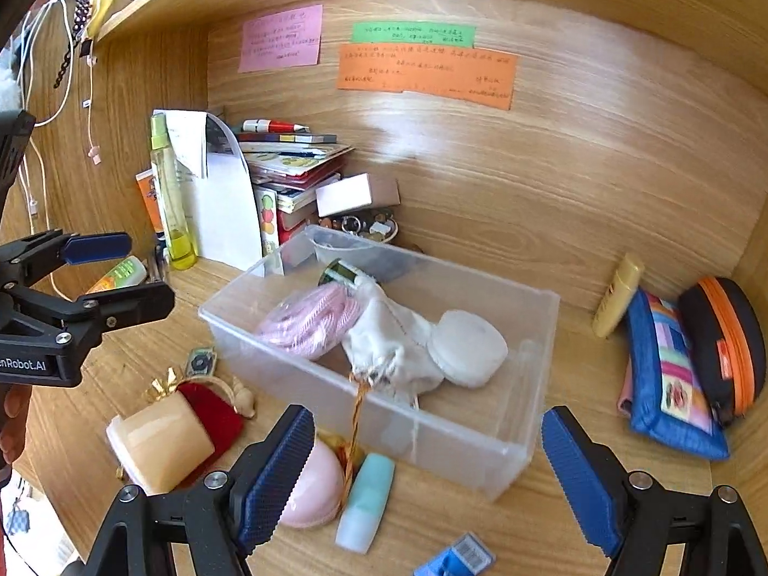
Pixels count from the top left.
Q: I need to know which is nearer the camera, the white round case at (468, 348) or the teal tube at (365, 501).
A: teal tube
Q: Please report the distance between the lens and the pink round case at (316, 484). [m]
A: 0.175
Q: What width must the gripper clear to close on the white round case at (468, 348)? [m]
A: 0.064
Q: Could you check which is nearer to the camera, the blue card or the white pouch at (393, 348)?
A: blue card
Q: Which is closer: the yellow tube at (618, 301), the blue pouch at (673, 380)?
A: blue pouch
